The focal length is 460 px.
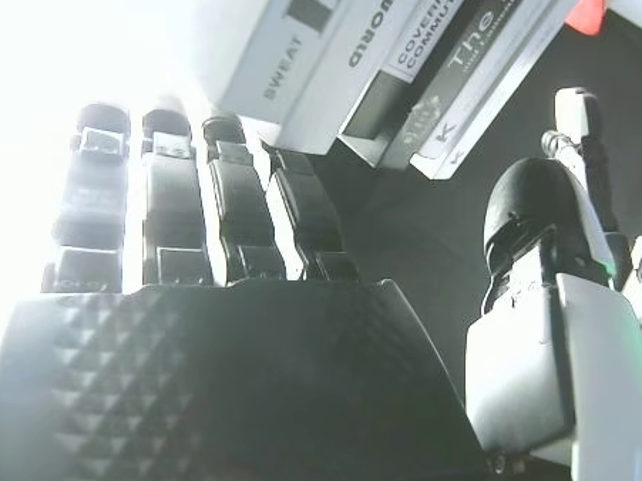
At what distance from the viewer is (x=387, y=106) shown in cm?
19.1

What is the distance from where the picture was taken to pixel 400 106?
0.195m

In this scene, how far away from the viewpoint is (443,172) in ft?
0.897

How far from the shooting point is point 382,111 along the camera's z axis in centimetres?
19.0

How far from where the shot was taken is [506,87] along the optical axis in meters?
0.248

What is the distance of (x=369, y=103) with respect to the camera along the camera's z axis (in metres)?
0.180
